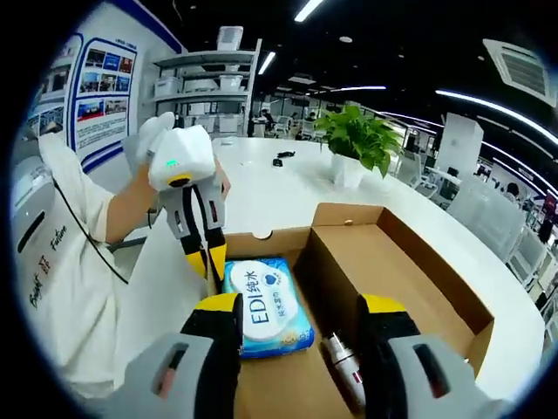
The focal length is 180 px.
- Find which of the spot at column 197, row 195 and the spot at column 234, row 149 lies farther from the camera.
- It's the spot at column 234, row 149.
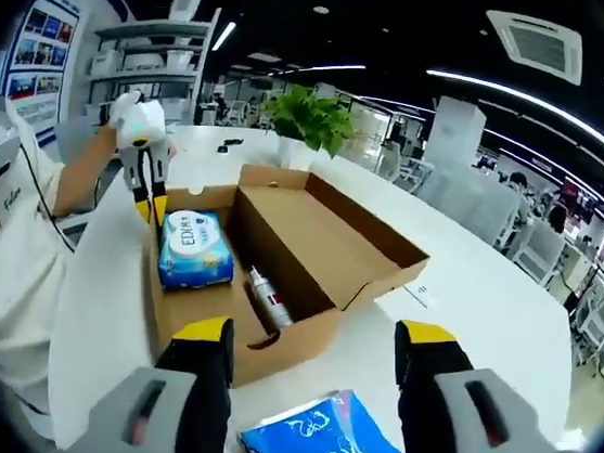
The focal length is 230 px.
- Find which of the spot at column 152, row 306 and the spot at column 427, row 123 lies farther from the camera.
- It's the spot at column 427, row 123.
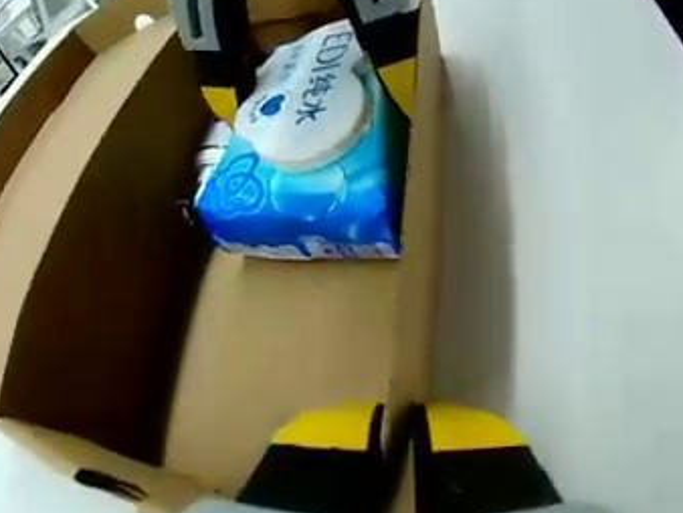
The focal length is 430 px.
- Find which of the spot at column 589, row 471 and the spot at column 643, row 211 lies farther from the camera.
- It's the spot at column 643, row 211.
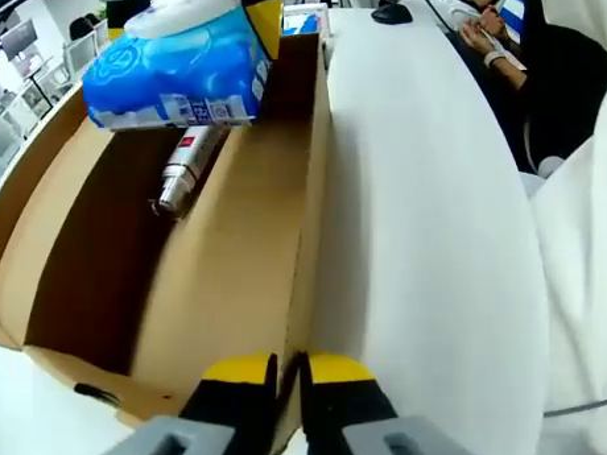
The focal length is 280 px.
- Find which of the spot at column 202, row 205 and the spot at column 71, row 199 lies farther from the camera.
- It's the spot at column 202, row 205.
